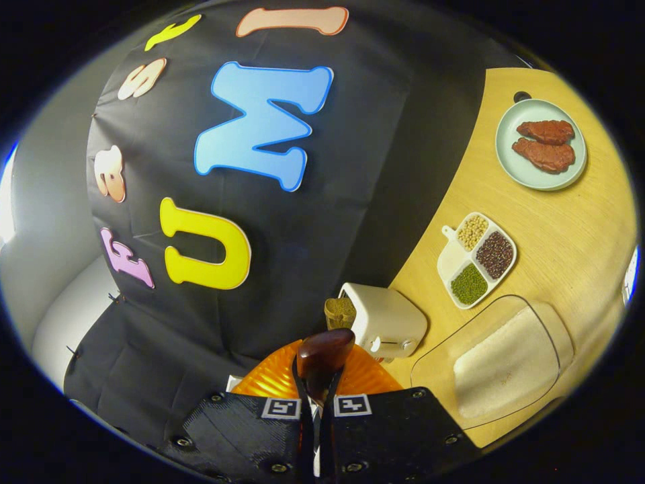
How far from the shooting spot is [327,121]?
1.267ft

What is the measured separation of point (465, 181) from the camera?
15.18 inches

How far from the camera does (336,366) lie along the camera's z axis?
0.09m

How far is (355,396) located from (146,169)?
739mm

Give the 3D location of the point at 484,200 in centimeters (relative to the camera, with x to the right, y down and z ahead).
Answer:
(31.6, -9.3, 32.6)

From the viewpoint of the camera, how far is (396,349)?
0.38 m

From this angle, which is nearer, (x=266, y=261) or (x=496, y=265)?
(x=496, y=265)

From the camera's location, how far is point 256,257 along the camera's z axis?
581 mm

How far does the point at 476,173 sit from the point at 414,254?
0.29 metres

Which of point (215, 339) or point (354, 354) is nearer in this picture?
point (354, 354)

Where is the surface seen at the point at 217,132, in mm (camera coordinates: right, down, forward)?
(-245, -296, 403)

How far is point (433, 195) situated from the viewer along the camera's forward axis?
0.45m

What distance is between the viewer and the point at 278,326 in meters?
0.69

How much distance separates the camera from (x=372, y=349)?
370mm

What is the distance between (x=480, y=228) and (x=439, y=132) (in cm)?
25.3

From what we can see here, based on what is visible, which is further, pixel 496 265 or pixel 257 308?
pixel 257 308

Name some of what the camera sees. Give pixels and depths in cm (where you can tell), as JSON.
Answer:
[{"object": "white toaster", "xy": [387, 323], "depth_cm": 36.7}, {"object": "wooden table", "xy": [555, 222]}]

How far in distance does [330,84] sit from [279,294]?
65.6 centimetres
